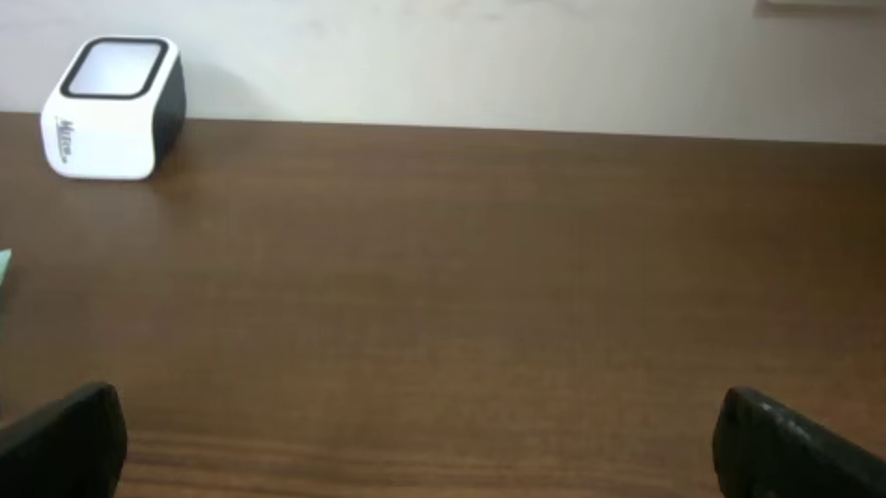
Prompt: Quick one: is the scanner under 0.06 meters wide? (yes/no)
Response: no

